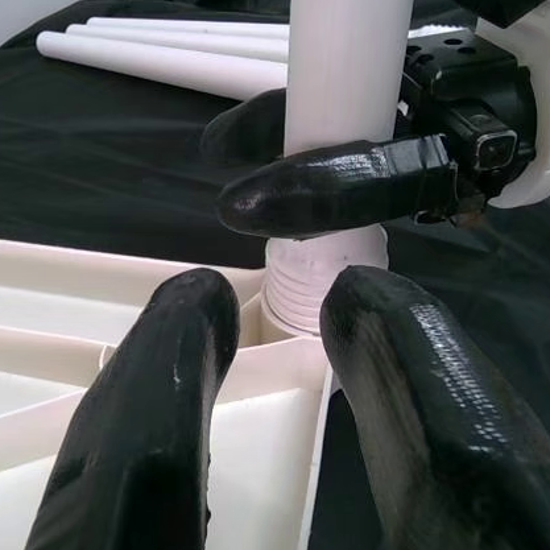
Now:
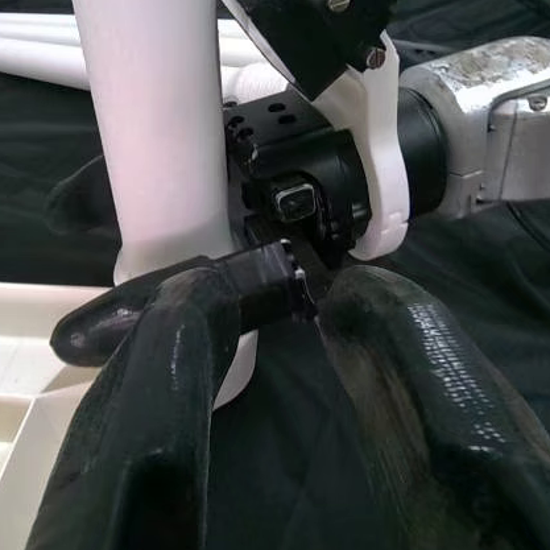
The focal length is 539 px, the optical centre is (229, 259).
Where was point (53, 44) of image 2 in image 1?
[164, 46]
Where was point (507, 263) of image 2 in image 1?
out of view
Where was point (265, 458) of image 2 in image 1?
hidden
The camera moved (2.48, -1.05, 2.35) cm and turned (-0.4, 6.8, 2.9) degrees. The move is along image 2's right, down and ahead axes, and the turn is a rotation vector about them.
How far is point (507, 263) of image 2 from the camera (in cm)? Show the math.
Match in image 1: out of view, so can't triangulate
Depth: about 28.8 cm
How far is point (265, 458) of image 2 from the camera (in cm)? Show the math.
Match in image 1: hidden, so can't triangulate
Depth: about 20.8 cm
